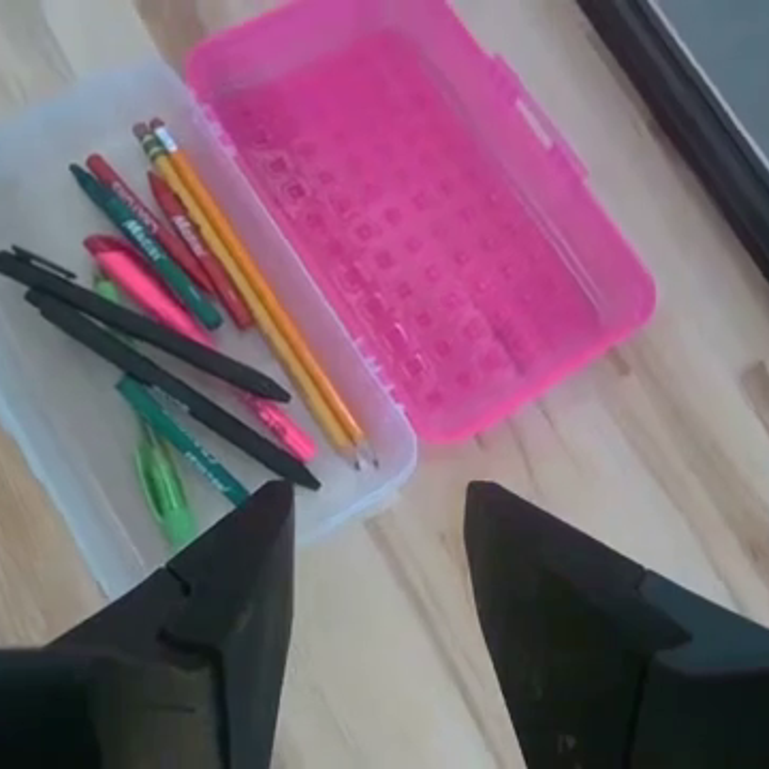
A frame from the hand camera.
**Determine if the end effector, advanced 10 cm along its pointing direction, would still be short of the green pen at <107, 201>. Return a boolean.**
true

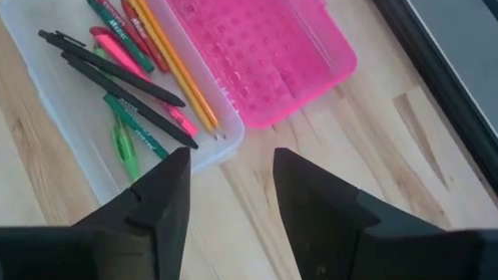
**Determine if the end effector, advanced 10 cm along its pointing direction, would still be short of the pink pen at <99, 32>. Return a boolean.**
true

